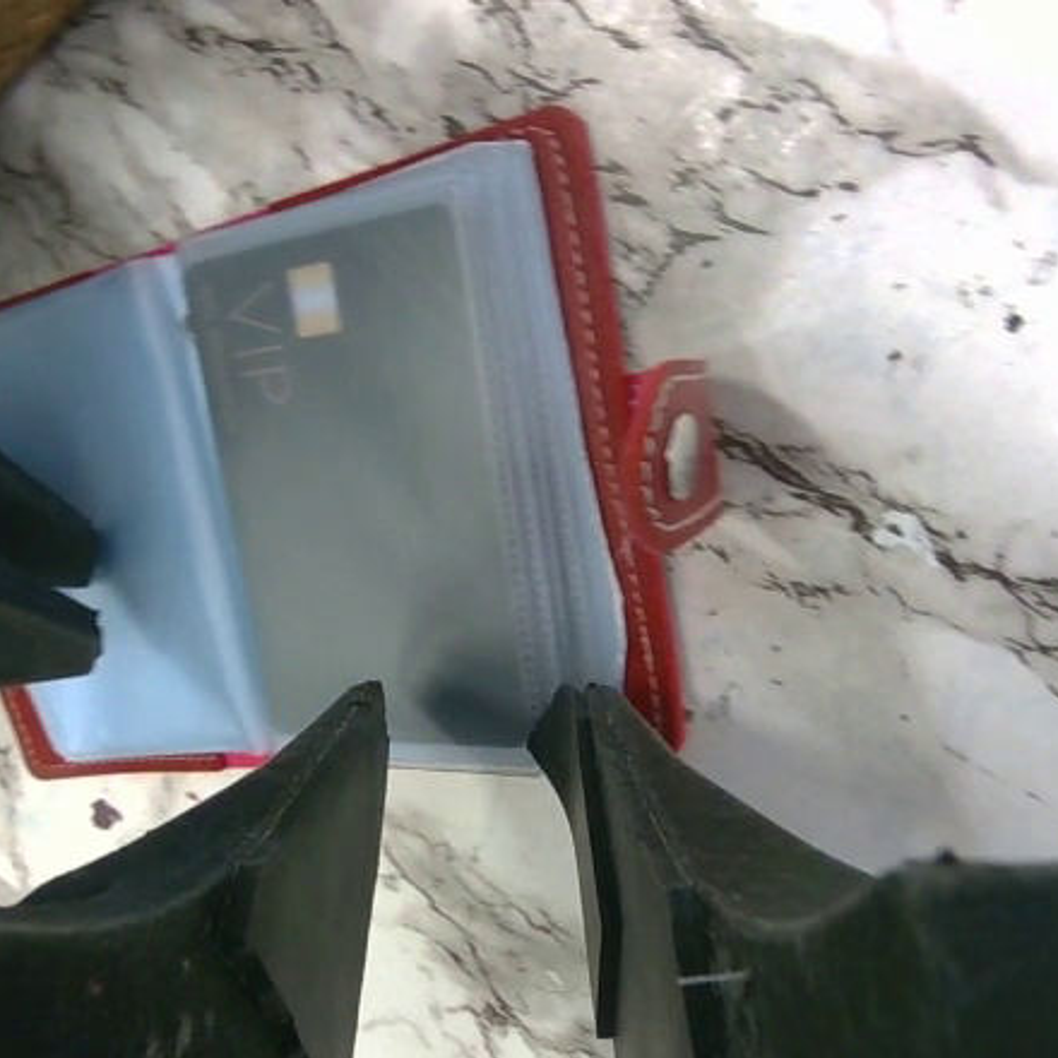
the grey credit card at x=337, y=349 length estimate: 8.8 cm
